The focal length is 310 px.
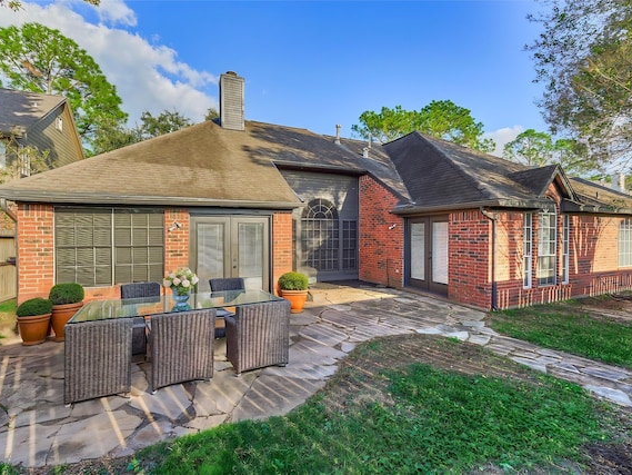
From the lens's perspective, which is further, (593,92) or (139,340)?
(593,92)

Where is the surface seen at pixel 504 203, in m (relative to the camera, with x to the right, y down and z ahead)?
(4.31, -0.79, 6.94)

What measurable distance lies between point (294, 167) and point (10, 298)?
8831 millimetres

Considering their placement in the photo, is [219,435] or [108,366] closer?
[219,435]

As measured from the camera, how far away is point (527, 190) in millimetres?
8251

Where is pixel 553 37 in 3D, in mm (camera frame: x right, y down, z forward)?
(5947, -5004, 7588)

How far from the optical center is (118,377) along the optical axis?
3.52m

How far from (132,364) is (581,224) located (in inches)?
468

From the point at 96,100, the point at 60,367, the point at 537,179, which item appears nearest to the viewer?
the point at 60,367

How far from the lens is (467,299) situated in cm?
784

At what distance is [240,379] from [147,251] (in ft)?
14.4

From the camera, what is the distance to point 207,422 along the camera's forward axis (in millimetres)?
3069

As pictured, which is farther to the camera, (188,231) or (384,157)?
(384,157)

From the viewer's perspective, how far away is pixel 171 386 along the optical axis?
3.80 m

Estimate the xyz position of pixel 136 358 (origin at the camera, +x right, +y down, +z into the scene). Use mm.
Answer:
(-2713, 1825, 4714)

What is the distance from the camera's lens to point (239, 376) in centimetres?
406

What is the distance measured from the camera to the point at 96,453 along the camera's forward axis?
2639 millimetres

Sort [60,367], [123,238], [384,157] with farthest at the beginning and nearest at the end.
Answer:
[384,157] → [123,238] → [60,367]

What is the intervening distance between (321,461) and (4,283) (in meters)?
10.1

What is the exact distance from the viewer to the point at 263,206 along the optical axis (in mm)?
7684

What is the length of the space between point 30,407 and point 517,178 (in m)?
11.1

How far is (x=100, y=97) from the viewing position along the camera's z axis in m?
23.5

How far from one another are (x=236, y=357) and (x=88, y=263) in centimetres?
460
